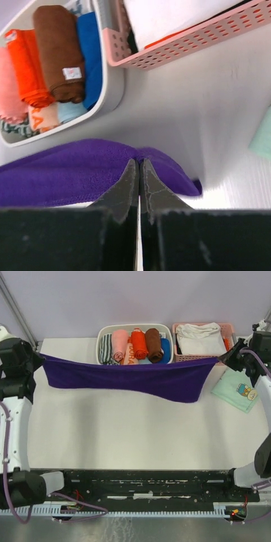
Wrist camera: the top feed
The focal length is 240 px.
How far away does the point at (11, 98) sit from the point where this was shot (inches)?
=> 18.9 in.
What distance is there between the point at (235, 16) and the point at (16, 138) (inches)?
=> 19.6 in.
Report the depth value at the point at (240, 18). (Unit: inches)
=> 11.4 in.
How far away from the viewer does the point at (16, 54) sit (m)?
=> 0.433 m.
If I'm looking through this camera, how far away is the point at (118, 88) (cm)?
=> 42.5 cm.
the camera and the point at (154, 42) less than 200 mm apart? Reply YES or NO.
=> NO.
